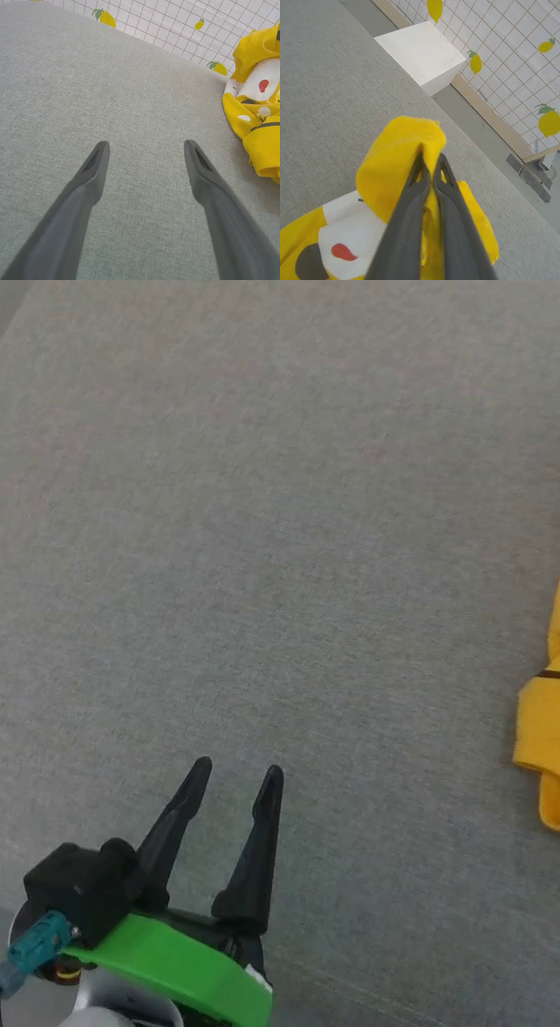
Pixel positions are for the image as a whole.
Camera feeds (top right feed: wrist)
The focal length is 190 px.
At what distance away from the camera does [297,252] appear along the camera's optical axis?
142 mm

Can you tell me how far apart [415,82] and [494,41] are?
18.02 inches

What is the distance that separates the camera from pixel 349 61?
0.866 ft

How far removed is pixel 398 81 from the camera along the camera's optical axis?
11.35 inches

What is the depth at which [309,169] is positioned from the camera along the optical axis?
187 millimetres

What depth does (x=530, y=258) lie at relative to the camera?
0.236 metres

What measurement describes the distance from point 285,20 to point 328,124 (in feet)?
0.570

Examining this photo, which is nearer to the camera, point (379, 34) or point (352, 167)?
point (352, 167)

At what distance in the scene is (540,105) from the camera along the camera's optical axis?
0.632m

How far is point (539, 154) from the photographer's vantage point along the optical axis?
73.3 centimetres

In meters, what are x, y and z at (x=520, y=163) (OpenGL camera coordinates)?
(0.429, -0.099, -0.803)

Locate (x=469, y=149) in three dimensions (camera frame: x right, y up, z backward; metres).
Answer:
(0.074, -0.015, -0.287)

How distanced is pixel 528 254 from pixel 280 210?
11.13 inches

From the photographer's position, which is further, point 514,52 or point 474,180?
point 514,52

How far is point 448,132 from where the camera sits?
0.285m

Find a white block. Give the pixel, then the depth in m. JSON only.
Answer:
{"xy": [424, 54], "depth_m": 0.662}

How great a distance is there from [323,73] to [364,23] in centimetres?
73.8

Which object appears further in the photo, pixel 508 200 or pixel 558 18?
pixel 558 18
